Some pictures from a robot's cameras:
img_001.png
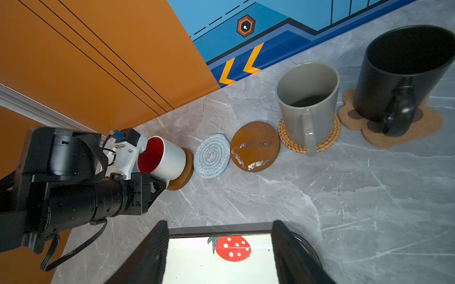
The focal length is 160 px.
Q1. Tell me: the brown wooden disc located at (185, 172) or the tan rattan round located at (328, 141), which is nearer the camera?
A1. The tan rattan round.

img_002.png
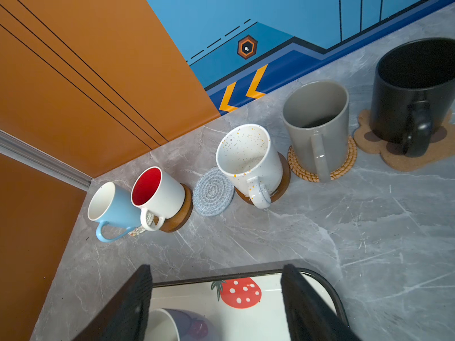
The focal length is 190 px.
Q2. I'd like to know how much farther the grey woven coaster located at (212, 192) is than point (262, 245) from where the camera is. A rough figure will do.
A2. 9 centimetres.

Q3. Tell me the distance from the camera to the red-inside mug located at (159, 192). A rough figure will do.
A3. 36 centimetres.

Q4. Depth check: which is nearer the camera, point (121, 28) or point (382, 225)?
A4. Point (382, 225).

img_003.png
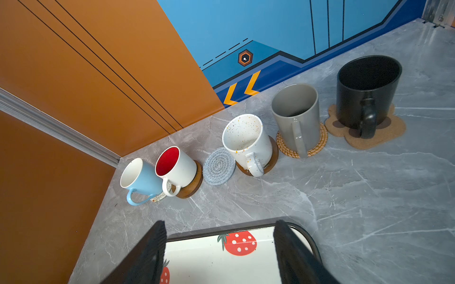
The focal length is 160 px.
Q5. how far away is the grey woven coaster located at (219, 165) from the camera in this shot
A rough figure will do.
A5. 44 centimetres.

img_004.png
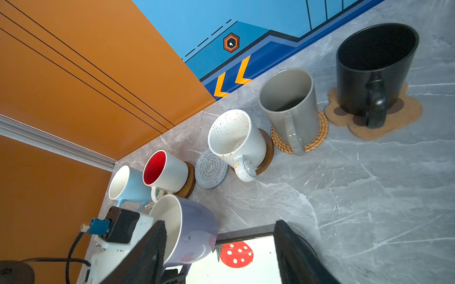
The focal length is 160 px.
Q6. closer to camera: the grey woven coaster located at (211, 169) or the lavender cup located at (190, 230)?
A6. The lavender cup.

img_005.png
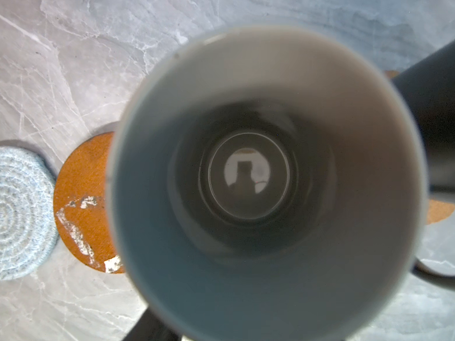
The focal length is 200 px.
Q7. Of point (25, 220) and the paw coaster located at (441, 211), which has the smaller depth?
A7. The paw coaster located at (441, 211).

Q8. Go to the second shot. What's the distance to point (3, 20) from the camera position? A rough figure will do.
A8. 35 centimetres.

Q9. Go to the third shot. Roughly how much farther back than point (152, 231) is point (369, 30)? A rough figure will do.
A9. 36 centimetres.

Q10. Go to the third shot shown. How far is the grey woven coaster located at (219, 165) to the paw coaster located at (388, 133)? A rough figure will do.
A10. 35 centimetres.

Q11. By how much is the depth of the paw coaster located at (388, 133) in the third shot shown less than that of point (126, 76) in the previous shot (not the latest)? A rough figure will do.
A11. 18 centimetres.

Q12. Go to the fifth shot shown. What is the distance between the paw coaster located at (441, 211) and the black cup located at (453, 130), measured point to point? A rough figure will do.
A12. 13 centimetres.

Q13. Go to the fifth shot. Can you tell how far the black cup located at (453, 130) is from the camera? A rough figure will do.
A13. 7 centimetres.

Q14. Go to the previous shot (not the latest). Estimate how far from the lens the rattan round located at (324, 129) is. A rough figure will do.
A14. 30 centimetres.

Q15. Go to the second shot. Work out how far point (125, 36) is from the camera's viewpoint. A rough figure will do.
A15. 39 centimetres.

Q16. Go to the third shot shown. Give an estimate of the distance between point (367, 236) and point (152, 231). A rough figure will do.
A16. 31 centimetres.

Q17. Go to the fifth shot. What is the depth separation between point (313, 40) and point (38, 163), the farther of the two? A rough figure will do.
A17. 13 centimetres.

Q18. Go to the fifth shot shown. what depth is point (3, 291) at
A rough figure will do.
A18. 19 centimetres.

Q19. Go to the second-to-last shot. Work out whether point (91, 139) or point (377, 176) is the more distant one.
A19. Point (91, 139).

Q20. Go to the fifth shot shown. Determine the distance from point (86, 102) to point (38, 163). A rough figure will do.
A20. 6 centimetres.

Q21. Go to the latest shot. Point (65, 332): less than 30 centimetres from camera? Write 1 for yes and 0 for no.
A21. 1

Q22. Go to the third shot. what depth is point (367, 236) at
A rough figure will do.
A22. 24 centimetres.

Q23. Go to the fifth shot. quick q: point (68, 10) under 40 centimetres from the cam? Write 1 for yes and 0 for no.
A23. 1

